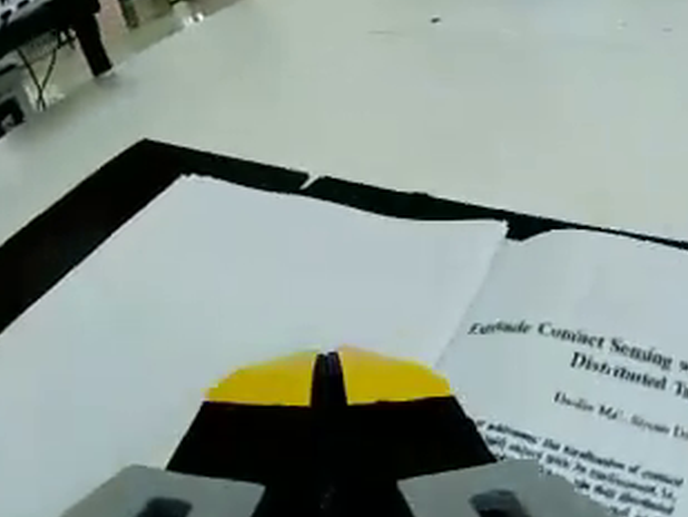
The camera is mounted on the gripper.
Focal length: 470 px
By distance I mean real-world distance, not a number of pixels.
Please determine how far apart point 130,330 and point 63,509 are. About 0.081 meters.
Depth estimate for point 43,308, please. About 0.203 meters.
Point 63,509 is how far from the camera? About 0.117 meters.
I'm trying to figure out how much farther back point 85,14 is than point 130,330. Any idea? About 0.372 meters.
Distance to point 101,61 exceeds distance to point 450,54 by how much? About 0.313 meters.
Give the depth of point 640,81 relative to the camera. About 0.208 meters.
